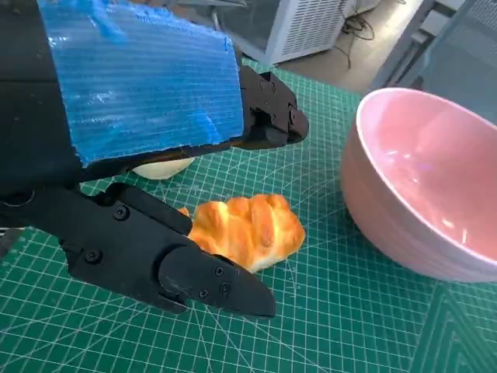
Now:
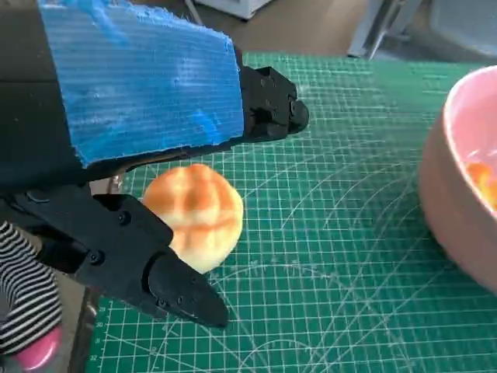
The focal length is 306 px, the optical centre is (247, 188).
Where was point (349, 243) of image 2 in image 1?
hidden
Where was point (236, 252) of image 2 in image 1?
[182, 174]
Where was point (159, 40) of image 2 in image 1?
on the gripper
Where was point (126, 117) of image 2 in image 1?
on the gripper
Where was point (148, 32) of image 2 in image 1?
on the gripper
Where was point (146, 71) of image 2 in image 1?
on the gripper
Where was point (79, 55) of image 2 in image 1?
on the gripper
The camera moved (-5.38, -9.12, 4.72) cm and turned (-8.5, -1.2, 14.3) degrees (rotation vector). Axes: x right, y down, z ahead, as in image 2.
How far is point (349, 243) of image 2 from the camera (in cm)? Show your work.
Same point in image 1: hidden, so can't triangulate
Estimated depth ≈ 25.2 cm
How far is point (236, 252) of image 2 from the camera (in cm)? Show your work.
Same point in image 1: (182, 174)
Lens distortion: small
With the camera's turn undone = (182, 174) rotated by (8.5, 1.2, -14.3) degrees = (181, 145)
Shift in y = 145 - 252 = -107 px
Pixels from centre = 145 - 188 = -43 px
Depth = (focal length · move down - pixels from centre · move ahead) / shift = (306 · (-9.12) - (-43) · 4.72) / (-107) = (-2790.72 - (-202.96)) / (-107) = -2587.76 / (-107) = 24.2 cm
